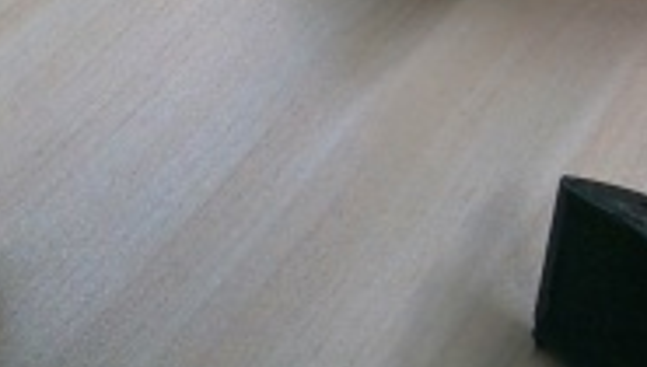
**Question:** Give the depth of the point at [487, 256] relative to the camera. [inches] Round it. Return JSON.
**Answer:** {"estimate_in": 5}

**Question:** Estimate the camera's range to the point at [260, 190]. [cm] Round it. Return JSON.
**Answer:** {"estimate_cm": 11}

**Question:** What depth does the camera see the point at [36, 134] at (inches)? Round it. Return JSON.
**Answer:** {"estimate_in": 4}

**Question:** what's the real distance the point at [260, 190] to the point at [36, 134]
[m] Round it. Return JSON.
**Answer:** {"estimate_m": 0.04}

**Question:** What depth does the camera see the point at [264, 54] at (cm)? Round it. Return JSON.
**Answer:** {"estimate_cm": 13}

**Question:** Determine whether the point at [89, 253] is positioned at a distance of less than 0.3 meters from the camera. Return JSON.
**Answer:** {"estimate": true}

